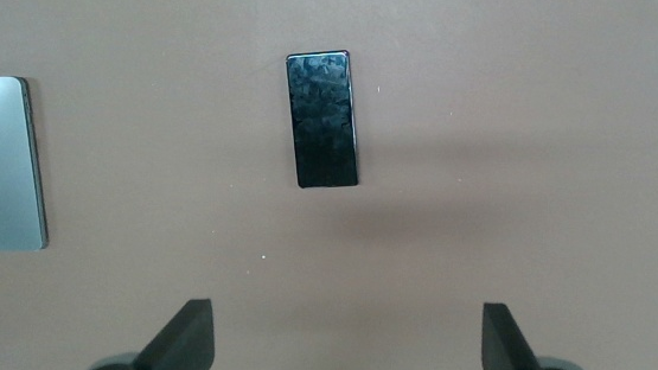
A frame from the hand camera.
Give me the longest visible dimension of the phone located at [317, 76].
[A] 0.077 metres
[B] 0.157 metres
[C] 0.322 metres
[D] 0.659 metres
[B] 0.157 metres
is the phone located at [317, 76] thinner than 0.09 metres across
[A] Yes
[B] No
[A] Yes
